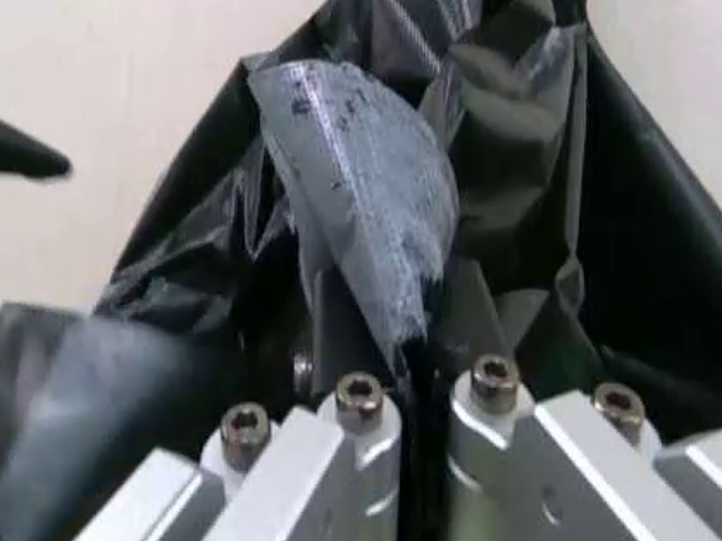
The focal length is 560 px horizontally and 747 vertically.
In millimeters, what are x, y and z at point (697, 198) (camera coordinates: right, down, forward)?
(159, -26, 274)

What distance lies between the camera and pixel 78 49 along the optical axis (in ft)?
1.291

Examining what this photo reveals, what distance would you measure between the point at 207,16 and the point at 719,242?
30.9cm

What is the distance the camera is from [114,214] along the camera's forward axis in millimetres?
397

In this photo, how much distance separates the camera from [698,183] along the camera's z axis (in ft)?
0.913

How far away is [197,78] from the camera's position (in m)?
0.370

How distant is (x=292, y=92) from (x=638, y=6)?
0.251 meters

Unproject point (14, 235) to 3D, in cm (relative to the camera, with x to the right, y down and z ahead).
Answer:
(-27.4, -2.1, 42.3)

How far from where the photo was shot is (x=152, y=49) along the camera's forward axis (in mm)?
377

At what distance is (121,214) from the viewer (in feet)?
1.297

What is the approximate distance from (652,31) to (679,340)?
0.393ft

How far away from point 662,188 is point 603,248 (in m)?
0.034

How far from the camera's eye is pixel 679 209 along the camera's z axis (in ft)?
0.898

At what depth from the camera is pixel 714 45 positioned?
11.45 inches

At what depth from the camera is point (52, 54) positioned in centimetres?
40.0

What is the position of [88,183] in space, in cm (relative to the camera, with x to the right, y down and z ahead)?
(-20.2, -4.8, 40.0)

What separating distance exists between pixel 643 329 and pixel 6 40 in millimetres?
459
